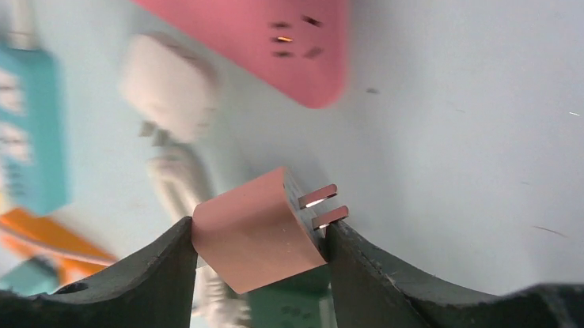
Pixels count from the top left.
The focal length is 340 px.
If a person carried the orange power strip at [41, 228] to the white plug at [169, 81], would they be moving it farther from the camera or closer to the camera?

closer

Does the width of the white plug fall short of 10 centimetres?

yes

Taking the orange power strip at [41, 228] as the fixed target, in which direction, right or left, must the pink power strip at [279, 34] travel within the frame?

left

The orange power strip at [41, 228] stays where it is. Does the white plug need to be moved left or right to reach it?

left

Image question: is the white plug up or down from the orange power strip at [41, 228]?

up

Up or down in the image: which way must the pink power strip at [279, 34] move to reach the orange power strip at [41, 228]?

down

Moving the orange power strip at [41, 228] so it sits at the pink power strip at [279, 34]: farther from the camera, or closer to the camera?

closer

